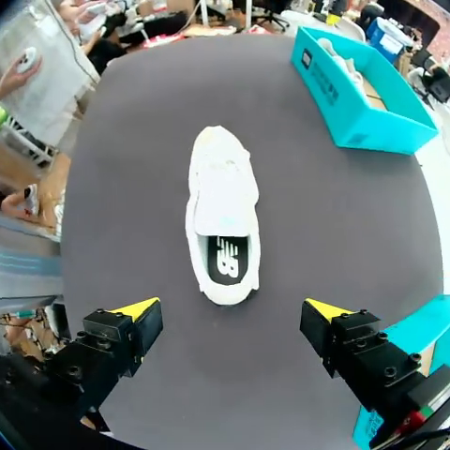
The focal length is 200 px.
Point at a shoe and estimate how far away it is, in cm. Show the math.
Position in the image: (222, 215)
Opposite edges: (185, 216), (256, 215)
Span in pixels = sqrt((256 - 185)^2 + (216 - 215)^2) = 71 px
True span ≈ 9.1 cm
Distance from the camera = focal length * true span / span in pixels = 200 * 9.1 / 71 = 25.6 cm
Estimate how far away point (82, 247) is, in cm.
32.6
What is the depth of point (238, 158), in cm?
26.7
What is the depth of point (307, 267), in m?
0.319
